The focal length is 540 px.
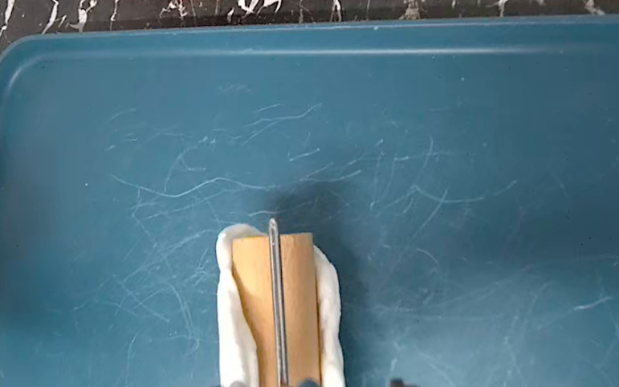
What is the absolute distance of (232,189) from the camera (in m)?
0.242

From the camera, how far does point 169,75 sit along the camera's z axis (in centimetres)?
26.3

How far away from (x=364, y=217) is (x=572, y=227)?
0.242ft

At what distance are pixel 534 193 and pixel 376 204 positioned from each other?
5.8 centimetres

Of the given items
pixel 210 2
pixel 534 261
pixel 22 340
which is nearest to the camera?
pixel 534 261

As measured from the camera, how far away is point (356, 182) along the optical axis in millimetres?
217

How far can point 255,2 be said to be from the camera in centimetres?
25.0

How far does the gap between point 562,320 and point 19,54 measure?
30.5cm

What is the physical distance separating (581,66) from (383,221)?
0.088m

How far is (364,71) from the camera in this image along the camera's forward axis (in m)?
0.218

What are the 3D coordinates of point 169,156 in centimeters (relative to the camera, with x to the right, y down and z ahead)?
(-6.7, -1.8, 25.9)

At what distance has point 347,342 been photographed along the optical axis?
215 mm

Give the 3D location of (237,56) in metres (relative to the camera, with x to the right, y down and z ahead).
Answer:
(-0.034, -0.061, 0.247)

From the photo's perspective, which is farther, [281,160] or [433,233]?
[281,160]

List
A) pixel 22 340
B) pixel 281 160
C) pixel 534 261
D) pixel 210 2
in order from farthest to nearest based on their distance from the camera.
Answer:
1. pixel 22 340
2. pixel 210 2
3. pixel 281 160
4. pixel 534 261

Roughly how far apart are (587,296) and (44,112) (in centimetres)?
27.6

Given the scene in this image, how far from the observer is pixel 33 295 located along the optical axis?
29.1cm

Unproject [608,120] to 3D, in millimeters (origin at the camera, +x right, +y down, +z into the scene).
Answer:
(101, -24, 178)

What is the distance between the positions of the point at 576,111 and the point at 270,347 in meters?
0.129

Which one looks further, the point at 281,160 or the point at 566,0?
the point at 281,160

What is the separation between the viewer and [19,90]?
1.024 feet

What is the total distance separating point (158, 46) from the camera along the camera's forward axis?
0.874 feet

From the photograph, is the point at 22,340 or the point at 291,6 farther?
the point at 22,340
